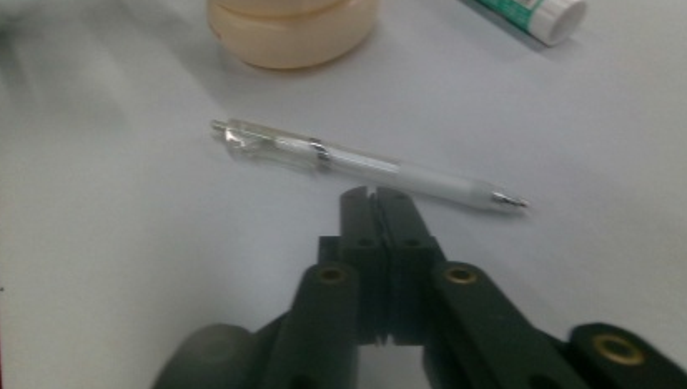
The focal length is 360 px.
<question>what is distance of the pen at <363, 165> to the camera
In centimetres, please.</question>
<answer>15.7 cm.</answer>
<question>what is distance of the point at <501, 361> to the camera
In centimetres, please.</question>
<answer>5.0 cm.</answer>
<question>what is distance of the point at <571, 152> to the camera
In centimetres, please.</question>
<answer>16.2 cm.</answer>
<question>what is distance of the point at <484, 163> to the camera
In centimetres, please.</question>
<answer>16.2 cm.</answer>
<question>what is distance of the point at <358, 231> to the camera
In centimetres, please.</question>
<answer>8.5 cm.</answer>
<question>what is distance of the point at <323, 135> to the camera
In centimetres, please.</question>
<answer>17.8 cm.</answer>
